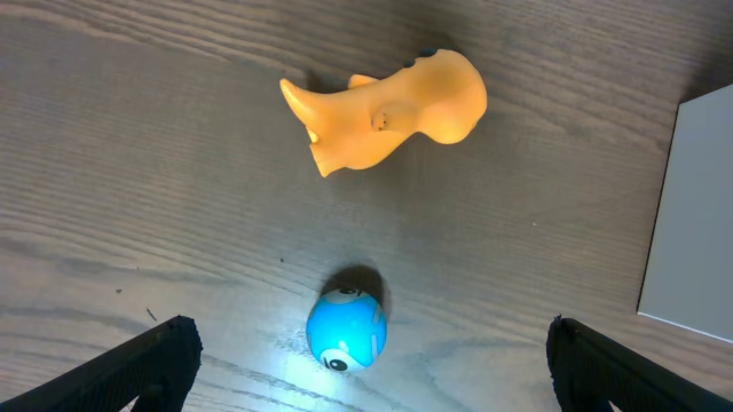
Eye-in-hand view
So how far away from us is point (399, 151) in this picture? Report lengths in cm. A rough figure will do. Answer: 32
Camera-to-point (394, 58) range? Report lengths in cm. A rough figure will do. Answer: 32
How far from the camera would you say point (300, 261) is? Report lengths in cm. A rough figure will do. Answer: 31
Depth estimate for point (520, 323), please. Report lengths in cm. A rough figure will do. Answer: 31
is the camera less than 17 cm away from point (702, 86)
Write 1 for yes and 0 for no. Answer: 0
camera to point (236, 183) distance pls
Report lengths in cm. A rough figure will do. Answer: 31
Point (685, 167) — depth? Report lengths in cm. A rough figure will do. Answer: 30
